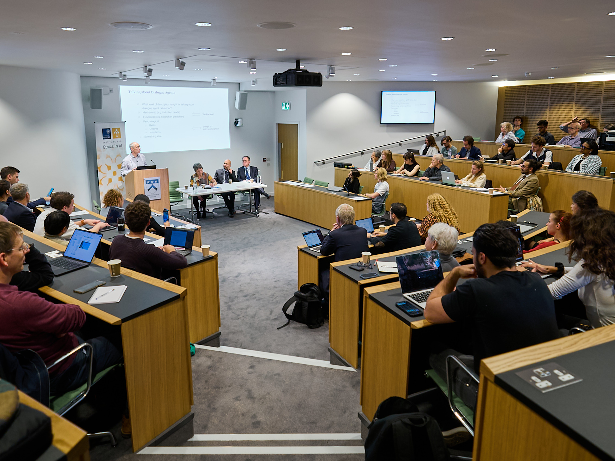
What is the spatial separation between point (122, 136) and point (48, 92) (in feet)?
5.94

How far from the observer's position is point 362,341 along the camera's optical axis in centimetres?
314

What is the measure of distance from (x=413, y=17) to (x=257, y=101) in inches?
362

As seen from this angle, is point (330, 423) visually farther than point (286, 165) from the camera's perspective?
No

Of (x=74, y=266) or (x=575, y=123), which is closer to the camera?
(x=74, y=266)

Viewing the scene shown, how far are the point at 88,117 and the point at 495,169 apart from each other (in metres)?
8.66

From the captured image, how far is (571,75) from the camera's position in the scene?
11594 mm

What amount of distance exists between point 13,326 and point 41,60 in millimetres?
6420

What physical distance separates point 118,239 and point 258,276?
2.88 metres

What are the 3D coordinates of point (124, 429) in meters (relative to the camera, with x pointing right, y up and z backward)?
(-1.15, -1.26, -2.94)

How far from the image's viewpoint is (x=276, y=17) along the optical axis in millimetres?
4066

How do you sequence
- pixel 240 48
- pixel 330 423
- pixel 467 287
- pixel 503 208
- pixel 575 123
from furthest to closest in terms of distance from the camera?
pixel 575 123 → pixel 503 208 → pixel 240 48 → pixel 330 423 → pixel 467 287

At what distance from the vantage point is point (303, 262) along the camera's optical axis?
16.8 ft

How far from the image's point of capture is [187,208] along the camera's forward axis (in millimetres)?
11308

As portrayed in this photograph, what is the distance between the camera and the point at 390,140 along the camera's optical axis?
44.5 ft

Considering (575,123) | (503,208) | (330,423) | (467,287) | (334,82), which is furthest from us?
(334,82)

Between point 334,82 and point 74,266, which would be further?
point 334,82

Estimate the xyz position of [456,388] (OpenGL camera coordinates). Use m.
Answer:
(0.80, -0.85, -2.54)

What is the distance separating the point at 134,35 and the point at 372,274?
357cm

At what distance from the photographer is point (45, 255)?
3729 millimetres

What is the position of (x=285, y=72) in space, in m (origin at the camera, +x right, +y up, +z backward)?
(-0.34, 2.41, -7.28)

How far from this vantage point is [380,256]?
408 cm

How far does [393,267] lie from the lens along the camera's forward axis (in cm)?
377
